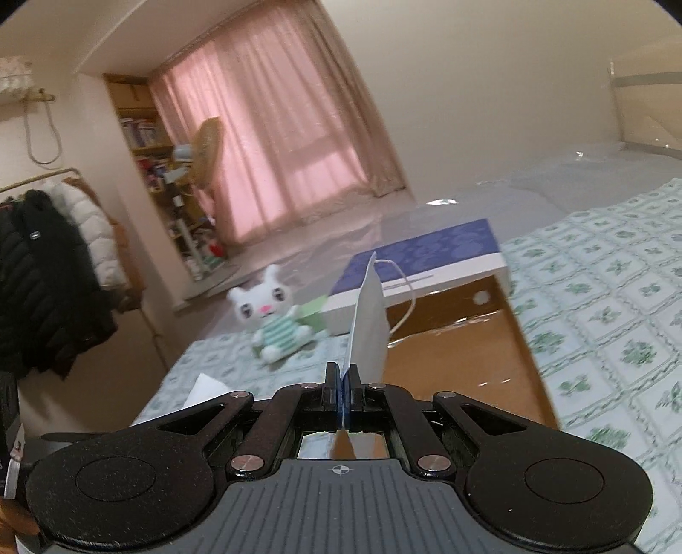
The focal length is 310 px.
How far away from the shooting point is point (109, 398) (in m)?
1.212

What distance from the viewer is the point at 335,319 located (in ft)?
1.996

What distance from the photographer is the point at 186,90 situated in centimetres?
182.6

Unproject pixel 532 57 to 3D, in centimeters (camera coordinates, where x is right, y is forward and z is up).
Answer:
(85.2, 91.5, 105.0)

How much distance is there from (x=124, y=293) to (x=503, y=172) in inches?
65.30

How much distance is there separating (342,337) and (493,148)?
43.31 inches

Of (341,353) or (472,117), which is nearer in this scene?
(341,353)

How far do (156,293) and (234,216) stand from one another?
2.800ft

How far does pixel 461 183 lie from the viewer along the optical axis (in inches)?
48.65

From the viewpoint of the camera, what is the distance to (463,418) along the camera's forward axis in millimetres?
73

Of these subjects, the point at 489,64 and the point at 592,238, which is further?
the point at 489,64

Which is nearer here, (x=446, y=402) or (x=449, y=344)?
(x=446, y=402)

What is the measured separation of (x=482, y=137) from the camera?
1132 millimetres

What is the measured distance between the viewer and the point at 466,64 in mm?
1001

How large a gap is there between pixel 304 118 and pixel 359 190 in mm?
623

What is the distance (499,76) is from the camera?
99.4 cm

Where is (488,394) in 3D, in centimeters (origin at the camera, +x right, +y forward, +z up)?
(17.5, 33.6, -11.7)
